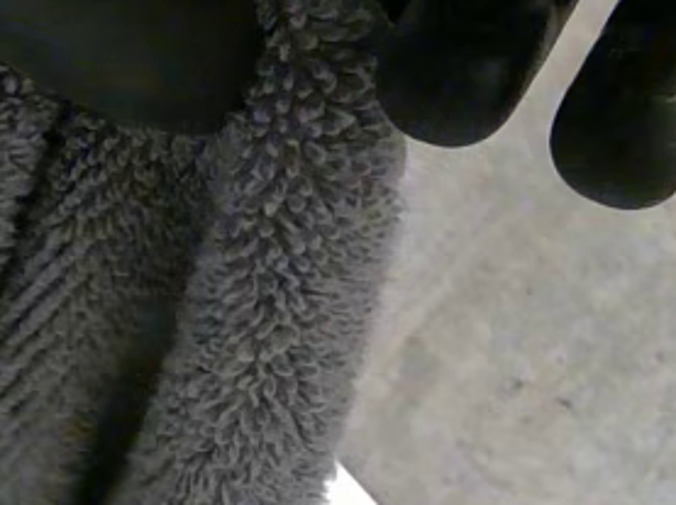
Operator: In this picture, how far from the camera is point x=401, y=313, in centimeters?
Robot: Depth: 80 centimeters.
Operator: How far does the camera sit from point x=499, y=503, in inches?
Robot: Roughly 30 inches from the viewpoint.
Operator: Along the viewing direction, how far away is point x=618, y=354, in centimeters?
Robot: Roughly 73 centimeters.
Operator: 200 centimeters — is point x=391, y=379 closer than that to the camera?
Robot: Yes
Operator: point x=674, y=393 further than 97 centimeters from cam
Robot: No
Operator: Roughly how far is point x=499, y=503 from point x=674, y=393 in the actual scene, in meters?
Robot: roughly 0.16 meters
